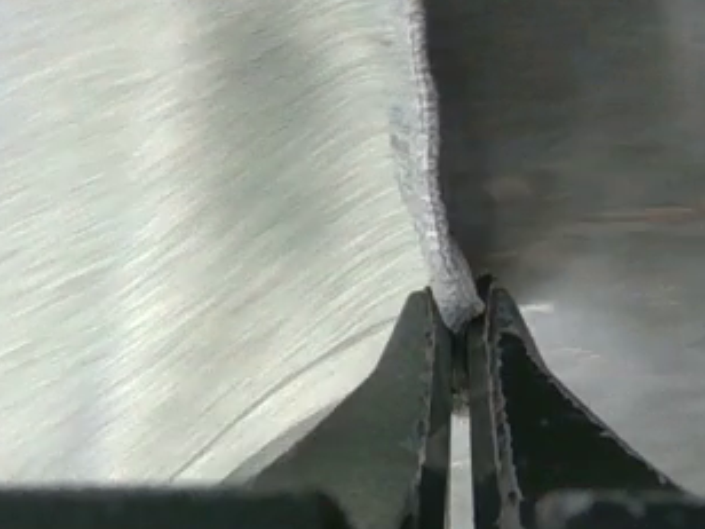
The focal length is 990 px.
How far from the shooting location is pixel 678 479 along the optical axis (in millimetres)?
186

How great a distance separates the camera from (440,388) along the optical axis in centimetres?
10.4

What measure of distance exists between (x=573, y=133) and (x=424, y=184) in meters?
0.029

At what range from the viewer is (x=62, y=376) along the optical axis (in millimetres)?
235

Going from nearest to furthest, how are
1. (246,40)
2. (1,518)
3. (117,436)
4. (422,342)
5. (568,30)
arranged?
(1,518) → (422,342) → (568,30) → (246,40) → (117,436)

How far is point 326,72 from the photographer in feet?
0.611

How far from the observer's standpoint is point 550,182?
6.92 inches

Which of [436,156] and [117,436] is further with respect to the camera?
[117,436]

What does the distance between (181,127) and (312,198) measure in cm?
3.0

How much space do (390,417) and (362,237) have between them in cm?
10.0

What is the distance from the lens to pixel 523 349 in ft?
0.379

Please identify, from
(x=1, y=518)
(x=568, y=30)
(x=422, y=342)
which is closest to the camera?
(x=1, y=518)

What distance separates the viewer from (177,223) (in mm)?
210

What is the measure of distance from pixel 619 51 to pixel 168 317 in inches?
4.36

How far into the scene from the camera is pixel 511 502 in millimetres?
74

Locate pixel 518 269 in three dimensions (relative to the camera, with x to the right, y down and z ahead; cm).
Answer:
(3.2, 0.1, 18.4)

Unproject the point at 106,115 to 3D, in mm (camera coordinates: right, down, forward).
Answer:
(-49, -31, 208)

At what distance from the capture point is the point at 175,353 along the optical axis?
22.1 centimetres

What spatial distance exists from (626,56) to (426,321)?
6.8cm

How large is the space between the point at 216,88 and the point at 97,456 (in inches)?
3.71

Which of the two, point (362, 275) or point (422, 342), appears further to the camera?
point (362, 275)

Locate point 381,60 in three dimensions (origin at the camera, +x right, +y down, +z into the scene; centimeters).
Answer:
(0.6, -3.8, 18.1)
